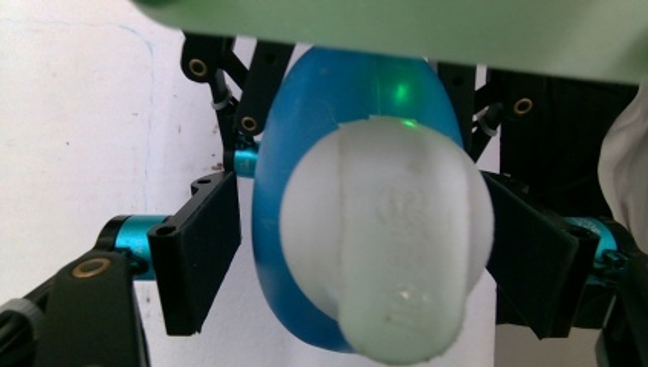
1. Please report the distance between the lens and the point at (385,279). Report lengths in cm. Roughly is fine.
It's 5 cm away.
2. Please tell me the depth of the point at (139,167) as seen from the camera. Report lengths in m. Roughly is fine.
Maybe 0.27 m.
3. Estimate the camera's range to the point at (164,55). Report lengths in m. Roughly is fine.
It's about 0.28 m away.
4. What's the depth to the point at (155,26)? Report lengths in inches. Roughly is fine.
11 in from the camera.
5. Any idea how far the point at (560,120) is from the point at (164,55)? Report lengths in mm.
Around 415 mm, point to point.
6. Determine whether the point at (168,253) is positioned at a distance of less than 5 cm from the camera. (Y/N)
N
